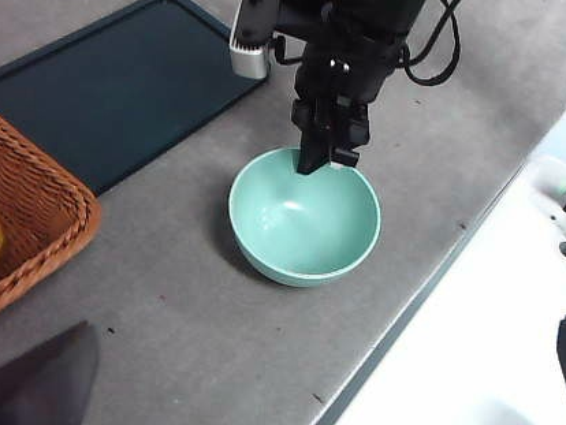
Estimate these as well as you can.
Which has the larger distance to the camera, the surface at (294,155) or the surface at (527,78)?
surface at (527,78)
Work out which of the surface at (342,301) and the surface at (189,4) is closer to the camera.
surface at (342,301)
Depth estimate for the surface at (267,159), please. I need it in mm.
508
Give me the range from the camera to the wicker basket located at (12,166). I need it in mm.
474
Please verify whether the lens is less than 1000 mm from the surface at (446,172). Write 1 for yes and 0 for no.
1
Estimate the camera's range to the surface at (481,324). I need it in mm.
521
